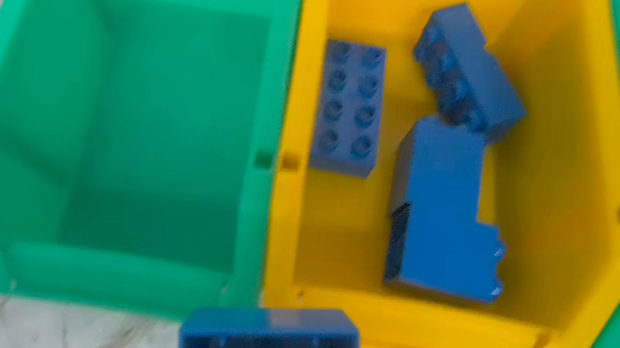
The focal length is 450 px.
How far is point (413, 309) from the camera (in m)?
0.17
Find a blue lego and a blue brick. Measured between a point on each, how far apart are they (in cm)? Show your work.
Blue lego: pixel (481, 103), depth ~ 21.0 cm
Blue brick: pixel (347, 126), depth ~ 22.1 cm
Offset across the image ~ 6.1 cm
Depth offset = 22.1 - 21.0 = 1.1 cm
Total distance = sqrt(offset across the image**2 + depth offset**2) = sqrt(6.1**2 + 1.1**2) = 6.2 cm
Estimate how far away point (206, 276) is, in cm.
17.8
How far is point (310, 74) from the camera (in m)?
0.17
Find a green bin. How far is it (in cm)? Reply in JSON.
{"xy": [111, 148], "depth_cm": 24.2}
